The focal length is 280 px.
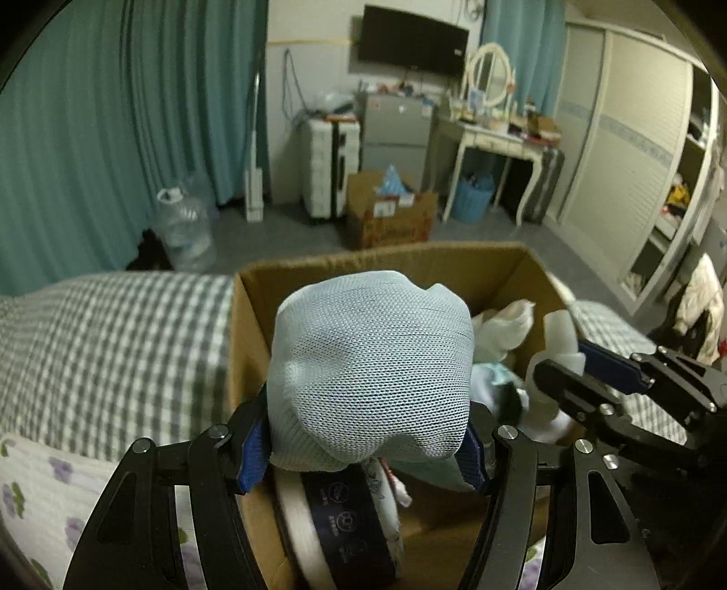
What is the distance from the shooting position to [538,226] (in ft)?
6.72

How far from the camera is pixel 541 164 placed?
162.3 centimetres

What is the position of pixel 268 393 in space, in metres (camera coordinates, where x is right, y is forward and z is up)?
(-0.031, 0.088, -0.030)

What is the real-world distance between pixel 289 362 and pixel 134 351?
235 mm

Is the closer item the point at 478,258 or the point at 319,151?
the point at 478,258

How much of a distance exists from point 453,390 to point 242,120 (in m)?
2.01

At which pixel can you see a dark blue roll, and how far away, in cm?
[346,527], 9.8 cm

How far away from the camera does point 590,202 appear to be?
1578 mm

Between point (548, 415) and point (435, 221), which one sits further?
point (435, 221)

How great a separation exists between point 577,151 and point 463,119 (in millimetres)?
1129

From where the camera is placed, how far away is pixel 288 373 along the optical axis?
8.3cm

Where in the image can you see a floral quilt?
(27, 490)

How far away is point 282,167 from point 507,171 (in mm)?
1819

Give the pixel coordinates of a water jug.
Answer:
(184, 232)

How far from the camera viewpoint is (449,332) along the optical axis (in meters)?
0.09

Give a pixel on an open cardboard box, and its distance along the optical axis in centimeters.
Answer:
(248, 336), 14.6 centimeters

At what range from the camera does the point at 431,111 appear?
132.2cm

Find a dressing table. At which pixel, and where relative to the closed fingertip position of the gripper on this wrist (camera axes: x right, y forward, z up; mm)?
(495, 136), offset (866, 1283, 1118)

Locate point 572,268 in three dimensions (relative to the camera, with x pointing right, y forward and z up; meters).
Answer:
(1.591, 1.660, 0.273)

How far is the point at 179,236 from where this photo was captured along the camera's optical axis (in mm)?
1160

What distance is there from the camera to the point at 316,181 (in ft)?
4.75

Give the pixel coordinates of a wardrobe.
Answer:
(636, 150)

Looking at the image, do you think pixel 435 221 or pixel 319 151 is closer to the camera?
pixel 319 151
